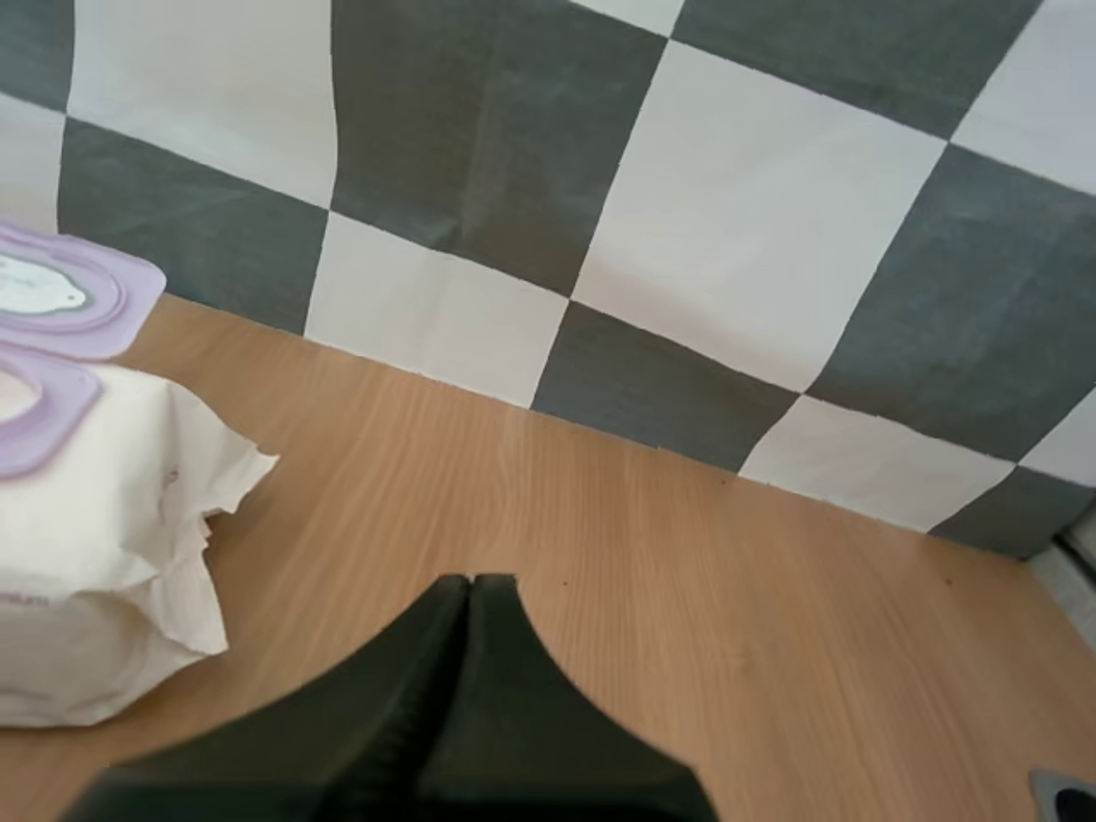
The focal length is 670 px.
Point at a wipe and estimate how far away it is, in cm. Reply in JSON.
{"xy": [108, 598], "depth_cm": 17.9}
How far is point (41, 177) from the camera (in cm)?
39.1
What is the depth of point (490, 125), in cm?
34.1
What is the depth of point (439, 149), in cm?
35.7
